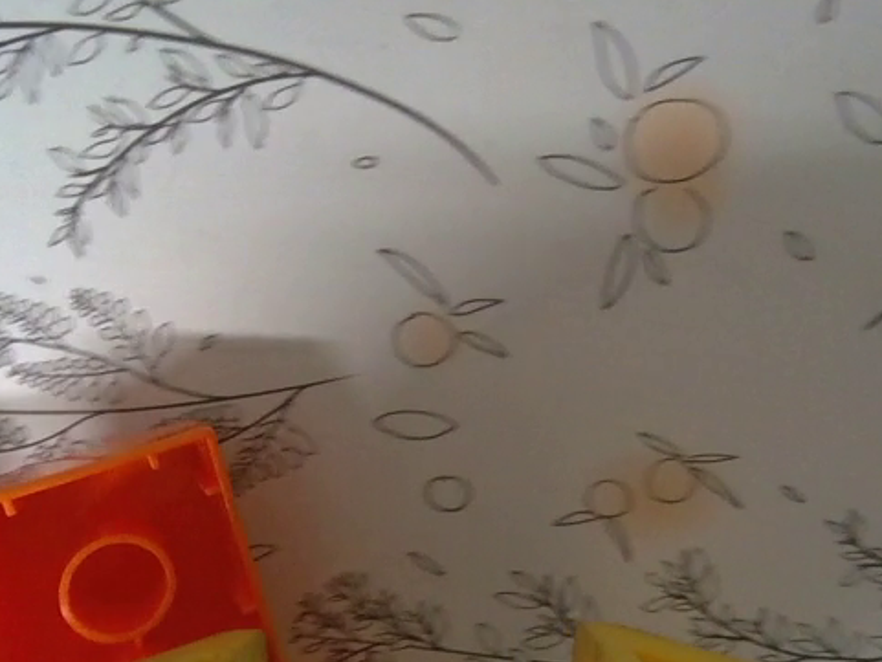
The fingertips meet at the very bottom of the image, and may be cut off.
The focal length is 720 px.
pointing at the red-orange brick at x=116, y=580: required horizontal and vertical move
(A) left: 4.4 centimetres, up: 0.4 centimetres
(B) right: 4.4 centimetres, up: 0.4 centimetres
A
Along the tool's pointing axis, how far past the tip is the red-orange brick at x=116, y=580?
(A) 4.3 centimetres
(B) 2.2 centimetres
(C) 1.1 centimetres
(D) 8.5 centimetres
C
